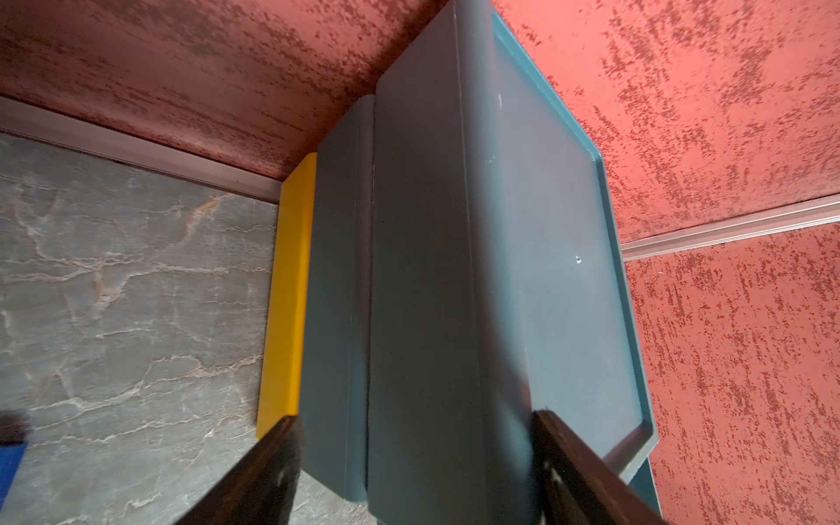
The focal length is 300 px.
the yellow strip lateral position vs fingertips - 0.09 metres left
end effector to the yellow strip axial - 0.13 metres
